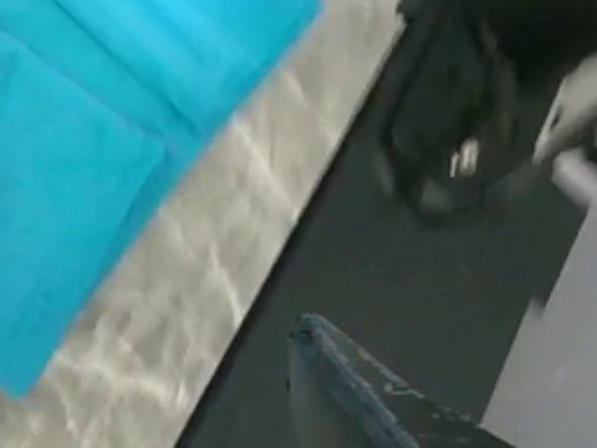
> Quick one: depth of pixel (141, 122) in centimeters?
36.3
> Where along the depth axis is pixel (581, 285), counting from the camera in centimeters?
46.5
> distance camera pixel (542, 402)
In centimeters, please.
44.0
